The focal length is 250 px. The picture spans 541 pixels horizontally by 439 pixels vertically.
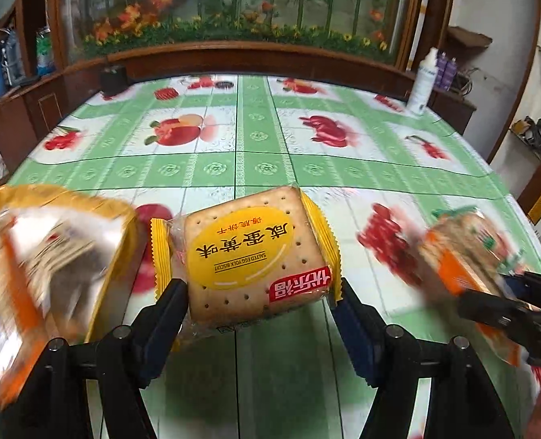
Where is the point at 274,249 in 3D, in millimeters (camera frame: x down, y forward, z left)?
(14, 114, -2)

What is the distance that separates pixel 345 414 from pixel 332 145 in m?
0.288

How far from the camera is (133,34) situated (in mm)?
761

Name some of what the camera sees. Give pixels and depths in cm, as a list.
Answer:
- small black box (113, 79): 35.2 cm
- yellow tray (69, 194): 14.9 cm

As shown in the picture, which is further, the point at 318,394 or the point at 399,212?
the point at 399,212

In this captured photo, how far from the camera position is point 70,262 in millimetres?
110

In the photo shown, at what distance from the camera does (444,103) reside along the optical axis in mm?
1020

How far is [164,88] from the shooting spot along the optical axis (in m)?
0.391

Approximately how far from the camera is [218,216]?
0.432 feet

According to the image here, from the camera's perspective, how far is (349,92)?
1.537 feet

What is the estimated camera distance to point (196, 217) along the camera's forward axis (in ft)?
0.441

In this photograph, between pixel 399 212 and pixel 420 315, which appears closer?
pixel 420 315

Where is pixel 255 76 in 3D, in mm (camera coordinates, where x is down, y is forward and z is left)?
(-301, 460, 28)

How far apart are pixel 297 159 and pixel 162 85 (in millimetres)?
337

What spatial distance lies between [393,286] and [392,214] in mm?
83

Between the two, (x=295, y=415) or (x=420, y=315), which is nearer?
(x=295, y=415)

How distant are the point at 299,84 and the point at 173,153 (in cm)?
33.0

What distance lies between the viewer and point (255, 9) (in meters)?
0.825
